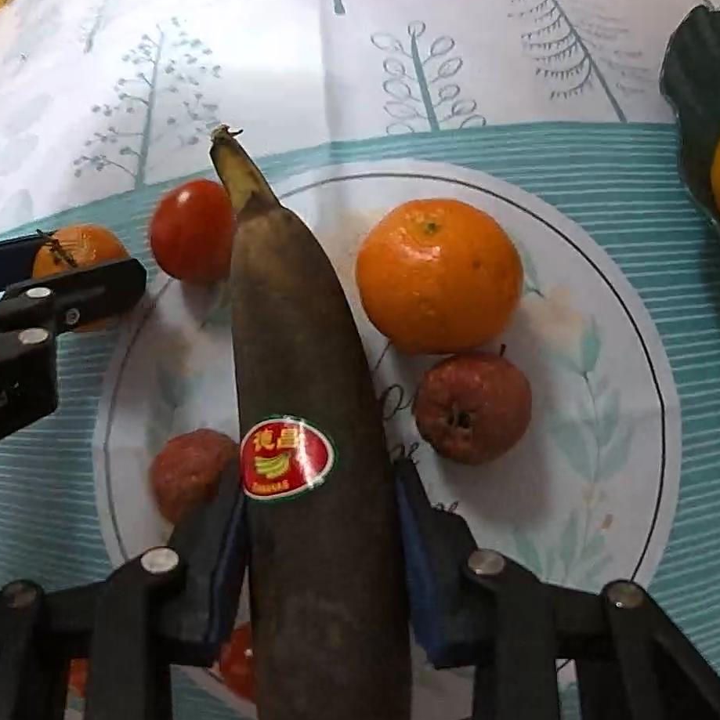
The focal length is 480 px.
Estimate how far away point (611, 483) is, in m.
0.122
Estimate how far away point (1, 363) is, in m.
0.078
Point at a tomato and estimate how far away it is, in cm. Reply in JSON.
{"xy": [191, 229], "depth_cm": 15.0}
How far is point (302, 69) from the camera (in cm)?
18.9
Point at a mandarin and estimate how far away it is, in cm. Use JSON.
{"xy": [77, 251], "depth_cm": 14.6}
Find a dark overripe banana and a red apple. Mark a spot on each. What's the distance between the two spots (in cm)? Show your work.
Dark overripe banana: at (310, 433), depth: about 9.6 cm
Red apple: at (471, 406), depth: about 11.3 cm
Gap across the image: about 3.9 cm
Depth gap = 11.3 - 9.6 = 1.7 cm
Distance = sqrt(gap across the image^2 + depth gap^2) = sqrt(3.9^2 + 1.7^2) = 4.3 cm
